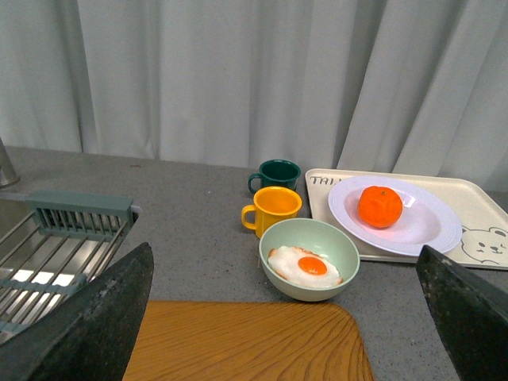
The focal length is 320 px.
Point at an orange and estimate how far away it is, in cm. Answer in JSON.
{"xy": [379, 204], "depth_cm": 53.1}
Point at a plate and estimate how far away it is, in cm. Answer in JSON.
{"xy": [429, 222], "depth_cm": 57.9}
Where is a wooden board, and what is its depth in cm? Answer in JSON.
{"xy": [189, 340], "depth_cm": 35.4}
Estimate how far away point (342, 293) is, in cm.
44.3
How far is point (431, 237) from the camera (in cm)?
54.2
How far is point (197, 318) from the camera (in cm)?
37.9
